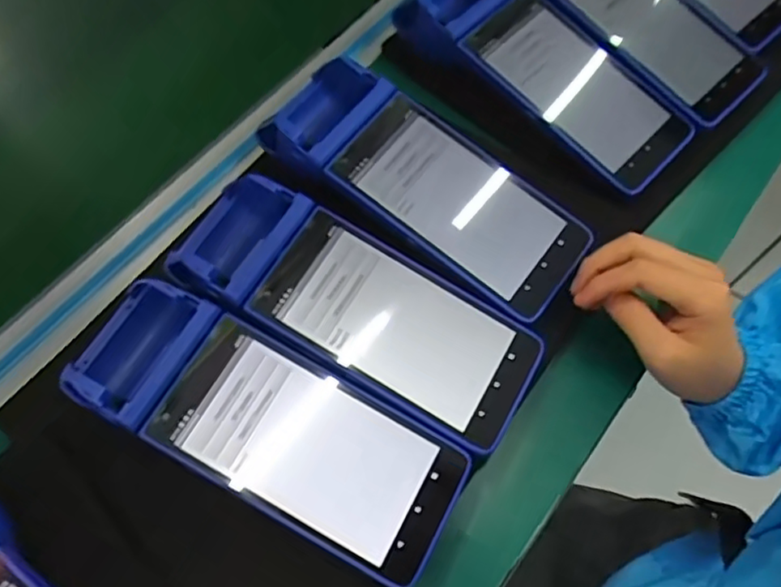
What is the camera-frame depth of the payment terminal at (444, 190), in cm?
41.2
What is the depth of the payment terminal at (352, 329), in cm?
37.4
